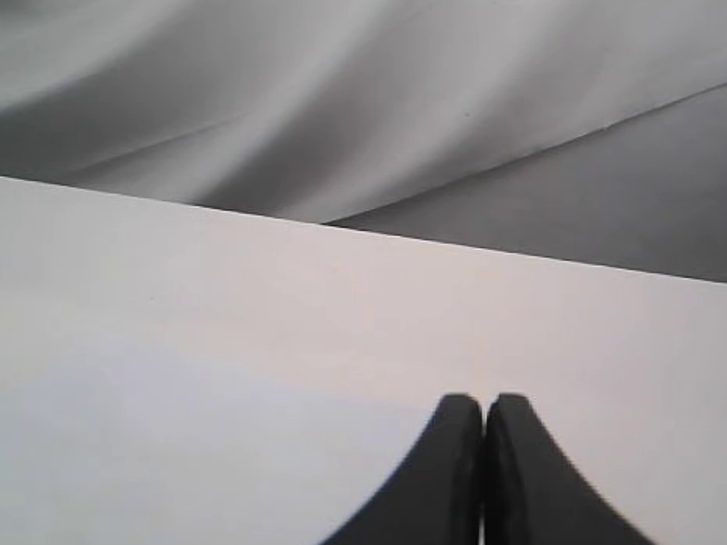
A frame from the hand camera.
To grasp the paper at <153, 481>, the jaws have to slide left.
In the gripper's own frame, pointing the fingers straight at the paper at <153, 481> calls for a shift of 188 mm left and 202 mm down.
